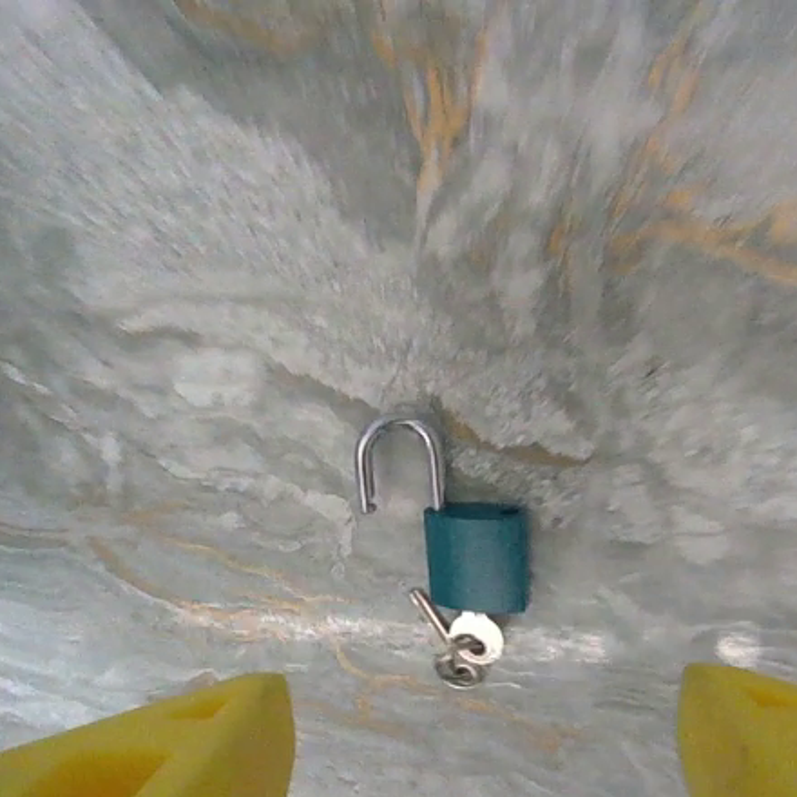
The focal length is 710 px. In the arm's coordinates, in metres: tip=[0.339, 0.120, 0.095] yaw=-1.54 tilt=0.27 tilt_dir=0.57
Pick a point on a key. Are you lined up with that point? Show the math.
Key: at (457, 643)
Spot straight below the gripper: (527, 517)
Error right in the picture ≈ -0.019 m
Error up in the picture ≈ -0.037 m
Picture right, in the arm's axes = (cos(yaw), sin(yaw)) = (cos(-1.54), sin(-1.54)) = (0.031, -1.000)
Picture up, in the arm's axes = (-sin(yaw), cos(yaw)) = (1.000, 0.031)
Move = error right × picture right + error up × picture up = -0.019 × (0.031, -1.000) + (-0.037) × (1.000, 0.031) = (-0.038, 0.018) m
Target = tip + move = (0.339, 0.120) + (-0.038, 0.018) = (0.301, 0.138) m
Length of the move = √((-0.038)² + 0.018²) = 0.042 m
Lined up (within 0.02 m)? 0.042 ≥ 0.02, so no
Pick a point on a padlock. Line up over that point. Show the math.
Padlock: at (475, 558)
Spot straight below the gripper: (527, 517)
Error right in the picture ≈ -0.012 m
Error up in the picture ≈ -0.009 m
Picture right, in the arm's axes = (cos(yaw), sin(yaw)) = (cos(-1.54), sin(-1.54)) = (0.031, -1.000)
Picture up, in the arm's axes = (-sin(yaw), cos(yaw)) = (1.000, 0.031)
Move = error right × picture right + error up × picture up = -0.012 × (0.031, -1.000) + (-0.009) × (1.000, 0.031) = (-0.009, 0.012) m
Target = tip + move = (0.339, 0.120) + (-0.009, 0.012) = (0.330, 0.132) m
Length of the move = √((-0.009)² + 0.012²) = 0.015 m
Lined up before the move (within 0.02 m)? 0.015 < 0.02, so yes
